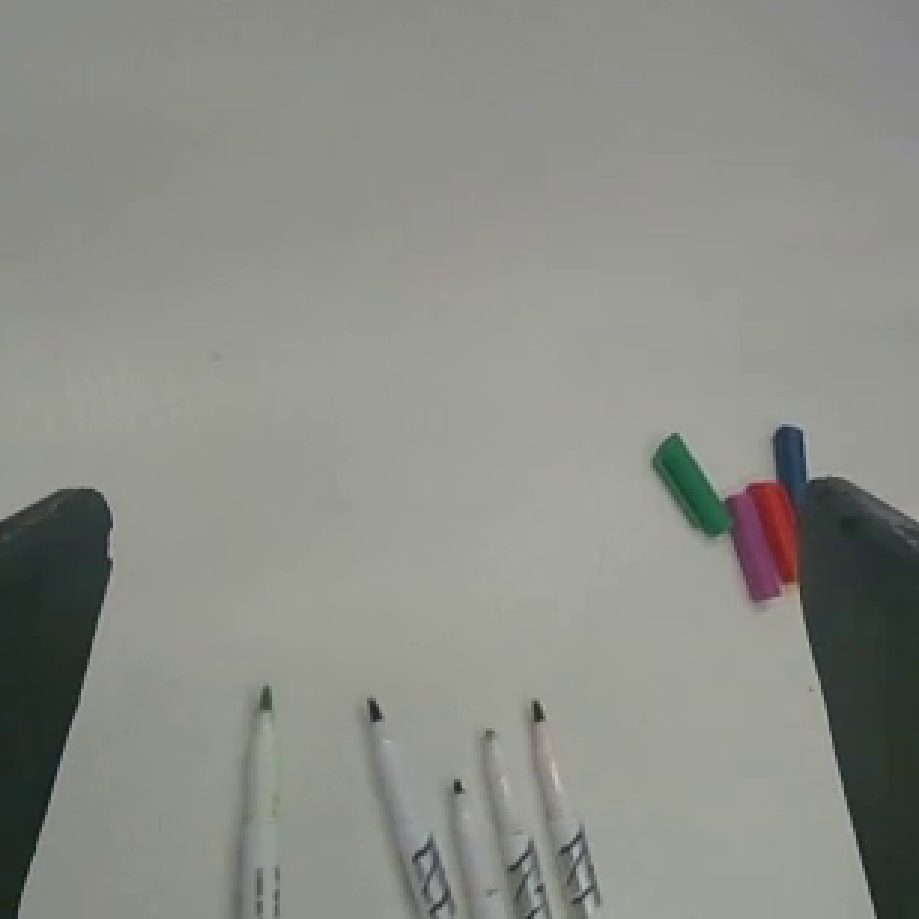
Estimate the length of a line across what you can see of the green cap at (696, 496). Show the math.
True size ≈ 4.3 cm
Edges: (662, 443), (721, 536)
Apparent size = √((721 - 662)² + (536 - 443)²) = 110 px
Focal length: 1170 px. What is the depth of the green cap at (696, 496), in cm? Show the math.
Depth = focal length × true size / apparent size = 1170 × 4.3 / 110 = 45.7 cm
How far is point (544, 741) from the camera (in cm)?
37.2
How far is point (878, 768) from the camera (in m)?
0.12
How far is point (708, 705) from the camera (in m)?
0.42
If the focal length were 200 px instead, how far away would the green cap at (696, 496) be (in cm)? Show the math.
Depth = focal length × true size / apparent size = 200 × 4.3 / 110 = 7.8 cm
